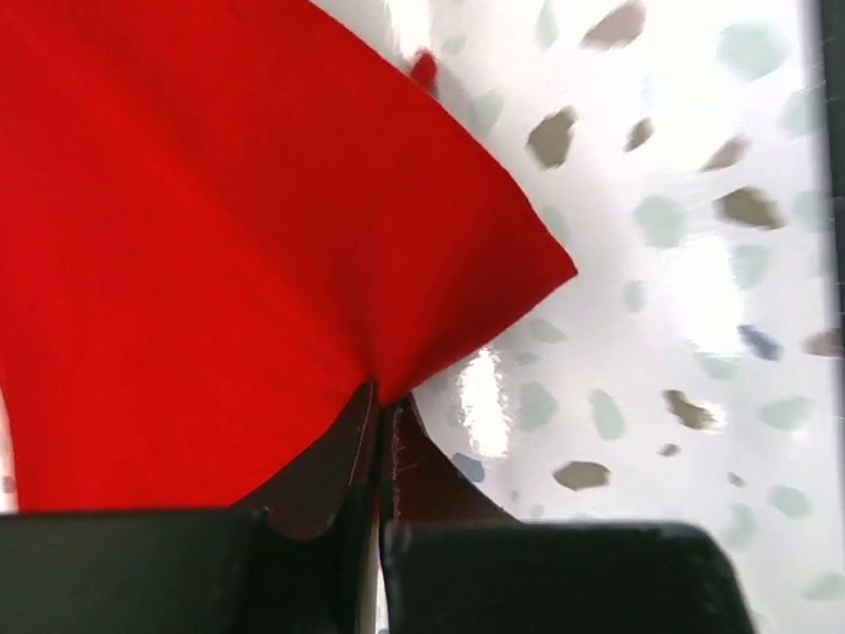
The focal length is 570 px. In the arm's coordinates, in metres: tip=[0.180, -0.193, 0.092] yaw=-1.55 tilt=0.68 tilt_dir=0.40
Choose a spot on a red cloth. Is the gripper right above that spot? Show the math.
Red cloth: at (215, 220)
Where the gripper would land: (430, 346)
Error right in the picture ≈ -0.093 m
Error up in the picture ≈ 0.039 m
Picture right, in the arm's axes = (cos(yaw), sin(yaw)) = (cos(-1.55), sin(-1.55)) = (0.021, -1.000)
Picture up, in the arm's axes = (-sin(yaw), cos(yaw)) = (1.000, 0.021)
Move = error right × picture right + error up × picture up = -0.093 × (0.021, -1.000) + 0.039 × (1.000, 0.021) = (0.037, 0.094) m
Goal = tip + move = (0.180, -0.193) + (0.037, 0.094) = (0.217, -0.099) m
Length of the move = √(0.037² + 0.094²) = 0.101 m
Lined up (within 0.02 m)? 0.101 ≥ 0.02, so no
